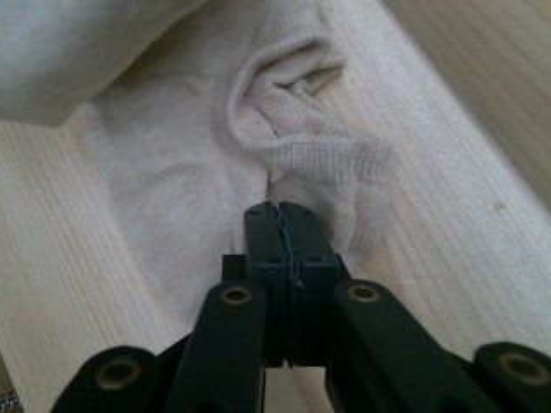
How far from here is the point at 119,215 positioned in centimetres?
12.1

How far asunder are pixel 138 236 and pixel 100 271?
1.8 centimetres

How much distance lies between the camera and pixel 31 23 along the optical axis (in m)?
0.085

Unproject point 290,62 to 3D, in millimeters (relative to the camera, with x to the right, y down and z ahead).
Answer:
(4, -44, 115)

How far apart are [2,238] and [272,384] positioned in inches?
4.11

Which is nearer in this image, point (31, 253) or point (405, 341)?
point (405, 341)

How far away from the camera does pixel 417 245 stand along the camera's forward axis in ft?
0.371

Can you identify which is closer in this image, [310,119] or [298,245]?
[298,245]

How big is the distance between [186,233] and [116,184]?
3.3cm

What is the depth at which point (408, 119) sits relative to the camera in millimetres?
118

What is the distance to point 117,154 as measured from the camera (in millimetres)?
122

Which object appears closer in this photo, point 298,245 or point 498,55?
point 298,245

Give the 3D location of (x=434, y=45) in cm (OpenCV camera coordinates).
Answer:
(4.9, -5.0, 12.1)

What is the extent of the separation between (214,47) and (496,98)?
0.289 ft

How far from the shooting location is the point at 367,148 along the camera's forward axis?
100 mm

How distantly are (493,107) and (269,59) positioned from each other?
0.068 meters

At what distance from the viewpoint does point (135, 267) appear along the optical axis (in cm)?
11.8

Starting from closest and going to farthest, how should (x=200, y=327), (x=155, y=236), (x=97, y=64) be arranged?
(x=200, y=327)
(x=97, y=64)
(x=155, y=236)

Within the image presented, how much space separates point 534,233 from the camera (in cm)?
11.1

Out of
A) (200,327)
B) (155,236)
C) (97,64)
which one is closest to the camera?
(200,327)

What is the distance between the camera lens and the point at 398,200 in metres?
0.115

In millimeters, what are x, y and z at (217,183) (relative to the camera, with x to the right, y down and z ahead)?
(-17, -7, 110)

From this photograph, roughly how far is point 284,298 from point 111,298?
0.257 feet
